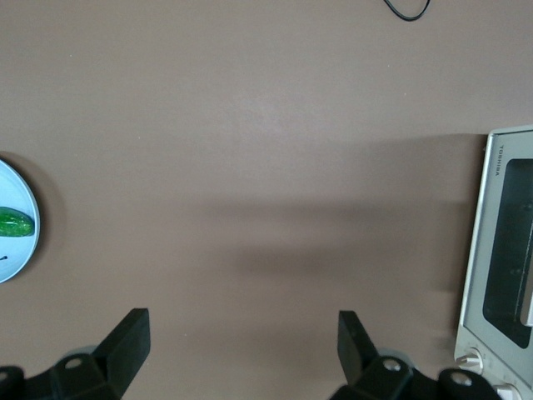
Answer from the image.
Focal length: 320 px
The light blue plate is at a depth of 53.2 cm.
